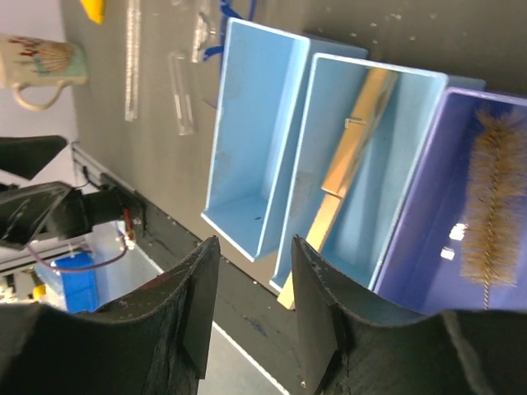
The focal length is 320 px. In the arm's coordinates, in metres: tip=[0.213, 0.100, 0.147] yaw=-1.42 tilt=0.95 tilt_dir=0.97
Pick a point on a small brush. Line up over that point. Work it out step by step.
Small brush: at (496, 187)
Going straight down, the gripper lands at: (385, 192)
Offset right in the picture ≈ 0.072 m
Offset up in the picture ≈ 0.023 m
Picture right, in the arm's axes = (cos(yaw), sin(yaw)) = (cos(-1.42), sin(-1.42)) = (0.150, -0.989)
Picture up, in the arm's axes = (-sin(yaw), cos(yaw)) = (0.989, 0.150)
Move = offset right * picture right + offset up * picture up = 0.072 * (0.150, -0.989) + 0.023 * (0.989, 0.150) = (0.034, -0.068) m
Goal = tip + move = (0.213, 0.100) + (0.034, -0.068) = (0.247, 0.032) m
Length of the move = sqrt(0.034^2 + (-0.068)^2) = 0.076 m
Lined up before the move (within 0.02 m)? 0.076 >= 0.02, so no
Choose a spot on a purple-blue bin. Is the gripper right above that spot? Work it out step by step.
Purple-blue bin: at (420, 277)
Going straight down, the gripper lands at: (385, 192)
Offset right in the picture ≈ 0.034 m
Offset up in the picture ≈ -0.059 m
Picture right, in the arm's axes = (cos(yaw), sin(yaw)) = (cos(-1.42), sin(-1.42)) = (0.150, -0.989)
Picture up, in the arm's axes = (-sin(yaw), cos(yaw)) = (0.989, 0.150)
Move = offset right * picture right + offset up * picture up = 0.034 * (0.150, -0.989) + (-0.059) * (0.989, 0.150) = (-0.053, -0.042) m
Goal = tip + move = (0.213, 0.100) + (-0.053, -0.042) = (0.160, 0.058) m
Length of the move = sqrt((-0.053)^2 + (-0.042)^2) = 0.068 m
Lined up (within 0.02 m)? 0.068 >= 0.02, so no
